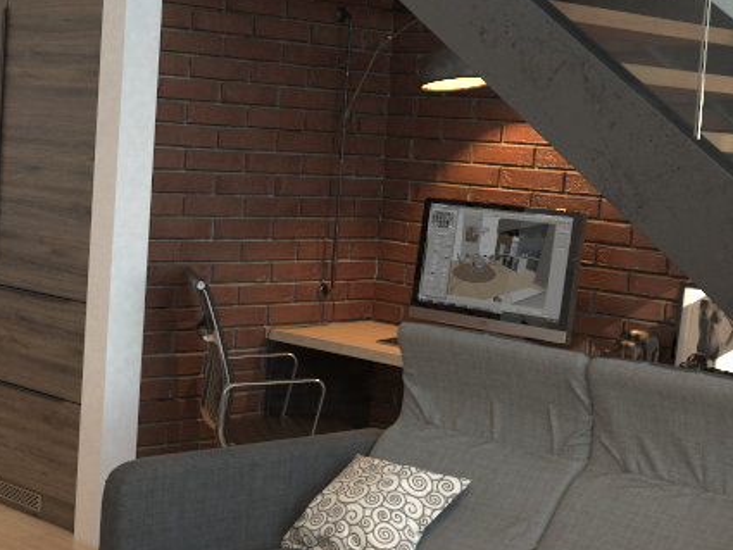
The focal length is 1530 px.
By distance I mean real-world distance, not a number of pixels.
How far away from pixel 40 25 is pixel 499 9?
6.54ft

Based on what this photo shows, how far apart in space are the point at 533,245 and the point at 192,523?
2.07 metres

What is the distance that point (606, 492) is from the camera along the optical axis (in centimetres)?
388

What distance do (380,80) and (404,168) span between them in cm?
37

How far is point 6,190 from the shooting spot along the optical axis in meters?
5.69

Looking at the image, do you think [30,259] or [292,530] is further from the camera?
[30,259]

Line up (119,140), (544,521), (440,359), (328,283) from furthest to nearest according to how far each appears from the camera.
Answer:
(328,283) > (119,140) > (440,359) > (544,521)

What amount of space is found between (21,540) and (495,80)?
2400 mm

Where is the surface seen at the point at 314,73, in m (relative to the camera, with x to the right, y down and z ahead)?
(-0.20, -0.78, 5.88)

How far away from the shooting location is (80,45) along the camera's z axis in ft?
17.6

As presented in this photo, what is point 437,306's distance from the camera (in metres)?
5.80

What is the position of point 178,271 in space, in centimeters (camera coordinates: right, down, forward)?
(-68, -1, 549)

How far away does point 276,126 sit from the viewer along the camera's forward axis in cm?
576

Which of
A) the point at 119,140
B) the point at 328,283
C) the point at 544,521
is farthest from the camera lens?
the point at 328,283

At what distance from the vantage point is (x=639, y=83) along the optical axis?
4.05 m

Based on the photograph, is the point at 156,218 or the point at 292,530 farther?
the point at 156,218

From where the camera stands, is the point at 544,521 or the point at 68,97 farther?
the point at 68,97

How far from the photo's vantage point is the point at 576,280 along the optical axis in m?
5.42

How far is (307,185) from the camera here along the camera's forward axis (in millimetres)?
5919

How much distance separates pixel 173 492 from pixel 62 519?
185cm

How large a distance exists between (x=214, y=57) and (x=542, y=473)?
7.28 feet

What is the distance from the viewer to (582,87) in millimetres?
4119

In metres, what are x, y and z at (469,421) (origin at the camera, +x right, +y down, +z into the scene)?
(0.28, 0.40, 4.26)
